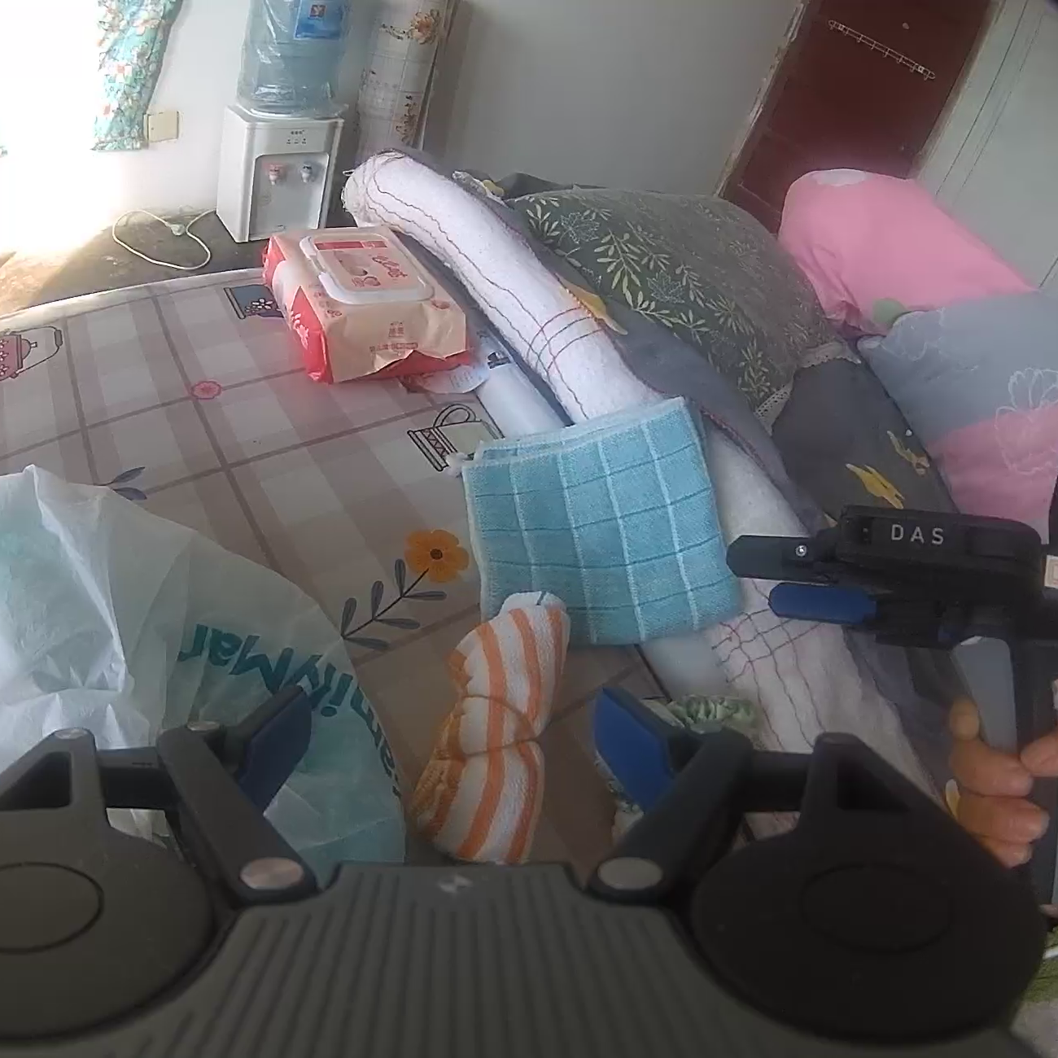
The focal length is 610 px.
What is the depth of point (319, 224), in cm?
145.8
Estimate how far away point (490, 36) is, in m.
1.309
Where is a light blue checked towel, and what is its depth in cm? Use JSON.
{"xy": [602, 516], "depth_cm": 34.3}
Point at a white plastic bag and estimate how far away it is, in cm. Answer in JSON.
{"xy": [91, 611], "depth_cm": 15.2}
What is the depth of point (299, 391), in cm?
39.4
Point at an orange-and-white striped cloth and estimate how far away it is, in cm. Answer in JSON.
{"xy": [476, 802], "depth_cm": 22.8}
